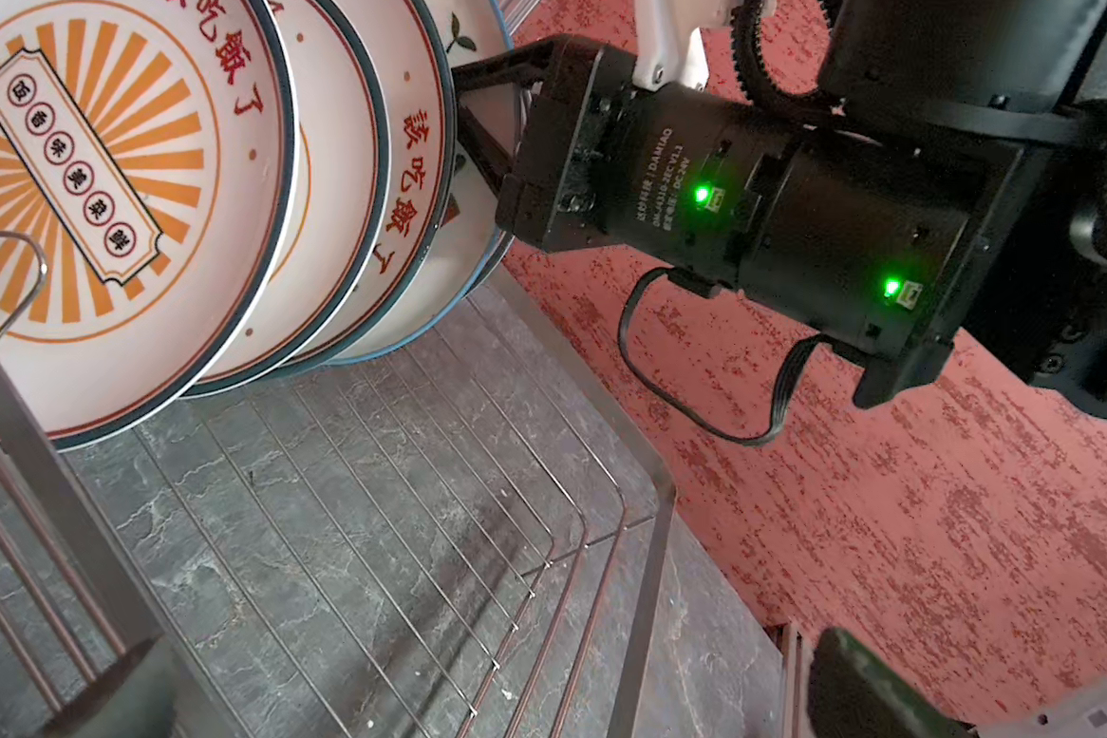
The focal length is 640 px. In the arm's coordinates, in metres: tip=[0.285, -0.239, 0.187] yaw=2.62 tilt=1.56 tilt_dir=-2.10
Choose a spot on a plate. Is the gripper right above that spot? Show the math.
Plate: at (78, 19)
Spot straight below the gripper: below the image
Offset right in the image ≈ -0.151 m
Offset up in the image ≈ 0.184 m
Image right, in the arm's axes = (cos(yaw), sin(yaw)) = (cos(2.62), sin(2.62)) = (-0.867, 0.498)
Image up, in the arm's axes = (-sin(yaw), cos(yaw)) = (-0.498, -0.867)
Move = offset right · image right + offset up · image up = -0.151 · (-0.867, 0.498) + 0.184 · (-0.498, -0.867) = (0.039, -0.235) m
Target = tip + move = (0.285, -0.239) + (0.039, -0.235) = (0.324, -0.474) m
Distance to move = √(0.039² + (-0.235)²) = 0.238 m
Lined up (within 0.02 m)? 0.238 ≥ 0.02, so no
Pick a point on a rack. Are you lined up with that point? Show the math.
Rack: at (363, 530)
Spot straight below the gripper: below the image
Offset right in the image ≈ 0.065 m
Offset up in the image ≈ 0.196 m
Image right, in the arm's axes = (cos(yaw), sin(yaw)) = (cos(2.62), sin(2.62)) = (-0.867, 0.498)
Image up, in the arm's axes = (-sin(yaw), cos(yaw)) = (-0.498, -0.867)
Move = offset right · image right + offset up · image up = 0.065 · (-0.867, 0.498) + 0.196 · (-0.498, -0.867) = (-0.154, -0.138) m
Target = tip + move = (0.285, -0.239) + (-0.154, -0.138) = (0.131, -0.377) m
Distance to move = √((-0.154)² + (-0.138)²) = 0.207 m
Lined up (within 0.02 m)? 0.207 ≥ 0.02, so no
